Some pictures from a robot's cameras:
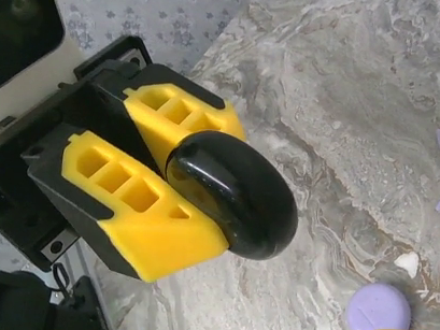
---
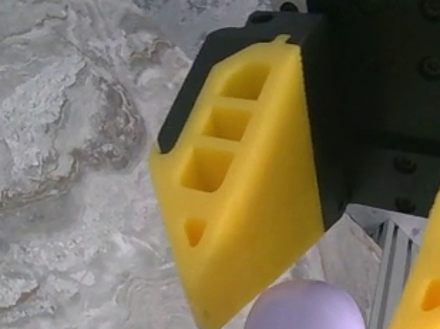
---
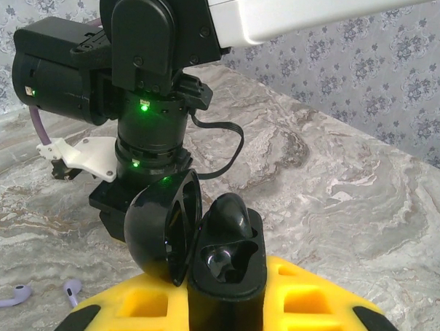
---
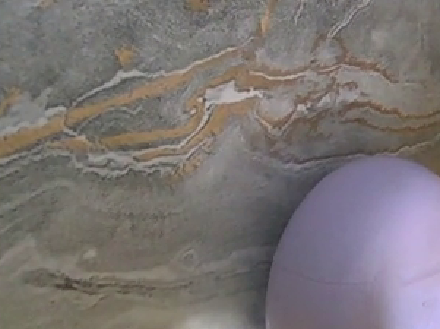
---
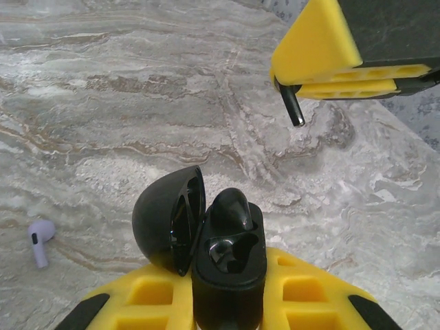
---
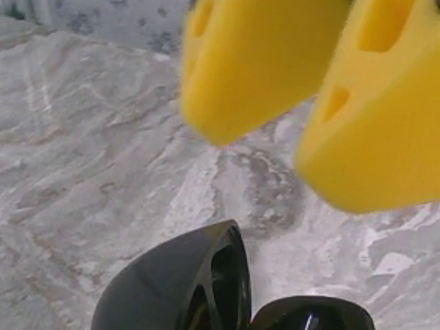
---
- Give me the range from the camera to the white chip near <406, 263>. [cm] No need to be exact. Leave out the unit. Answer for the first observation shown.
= 32
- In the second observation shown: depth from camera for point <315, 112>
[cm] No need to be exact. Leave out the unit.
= 14
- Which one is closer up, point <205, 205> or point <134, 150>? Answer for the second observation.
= point <205, 205>
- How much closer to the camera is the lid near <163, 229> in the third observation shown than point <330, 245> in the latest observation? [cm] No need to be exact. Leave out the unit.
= 38
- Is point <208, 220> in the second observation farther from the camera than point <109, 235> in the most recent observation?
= No.
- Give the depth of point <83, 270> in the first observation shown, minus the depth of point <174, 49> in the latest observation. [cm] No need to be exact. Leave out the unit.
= -12
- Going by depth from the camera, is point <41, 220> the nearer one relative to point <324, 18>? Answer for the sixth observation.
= No.
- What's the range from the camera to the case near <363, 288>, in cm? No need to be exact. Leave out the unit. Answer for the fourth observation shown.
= 9
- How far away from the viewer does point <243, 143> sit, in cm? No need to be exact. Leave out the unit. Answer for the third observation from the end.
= 10
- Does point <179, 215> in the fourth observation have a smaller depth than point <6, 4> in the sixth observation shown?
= Yes.
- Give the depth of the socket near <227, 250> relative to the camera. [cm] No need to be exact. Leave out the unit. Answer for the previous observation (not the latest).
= 8
